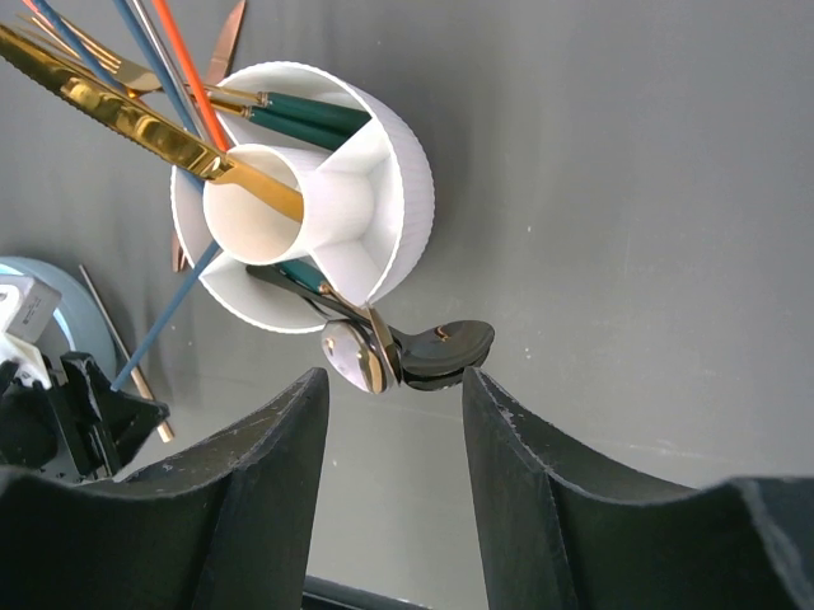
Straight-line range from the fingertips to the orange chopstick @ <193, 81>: 21.1cm.
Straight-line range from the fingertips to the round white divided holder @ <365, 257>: 18.8cm.
